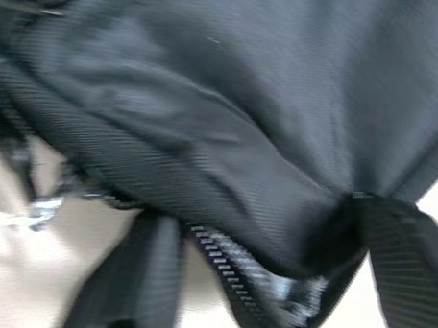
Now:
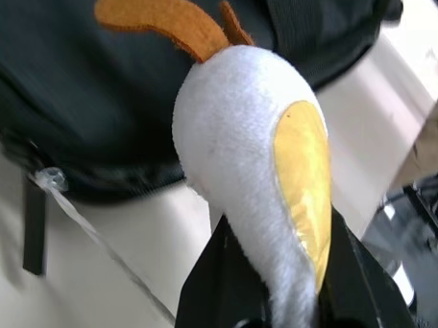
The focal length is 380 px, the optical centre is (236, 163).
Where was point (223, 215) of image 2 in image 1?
on the gripper
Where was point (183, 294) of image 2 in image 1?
on the gripper
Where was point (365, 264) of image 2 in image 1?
on the gripper
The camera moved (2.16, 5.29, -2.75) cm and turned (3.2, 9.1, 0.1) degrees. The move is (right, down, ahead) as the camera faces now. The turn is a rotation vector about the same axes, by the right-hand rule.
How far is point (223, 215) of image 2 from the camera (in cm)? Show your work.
Match in image 1: it moves with the camera, so can't triangulate
Depth ≈ 6.9 cm
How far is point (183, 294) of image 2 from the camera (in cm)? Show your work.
Match in image 1: it moves with the camera, so can't triangulate
Depth ≈ 6.0 cm
